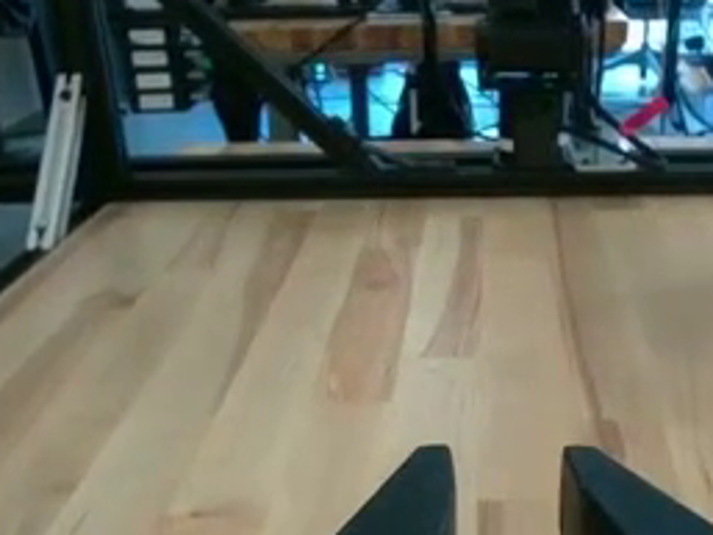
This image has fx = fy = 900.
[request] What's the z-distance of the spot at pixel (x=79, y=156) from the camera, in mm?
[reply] 767 millimetres or so.
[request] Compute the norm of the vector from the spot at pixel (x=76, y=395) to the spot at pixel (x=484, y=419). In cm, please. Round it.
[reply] Around 21 centimetres, point to point.
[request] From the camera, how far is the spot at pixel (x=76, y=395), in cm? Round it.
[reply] It's roughly 48 centimetres from the lens.
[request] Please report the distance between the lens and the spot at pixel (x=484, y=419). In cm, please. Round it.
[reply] Its depth is about 43 centimetres.
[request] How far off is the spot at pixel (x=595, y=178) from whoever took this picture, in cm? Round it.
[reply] Somewhere near 73 centimetres.
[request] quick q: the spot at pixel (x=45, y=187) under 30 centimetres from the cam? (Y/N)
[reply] N
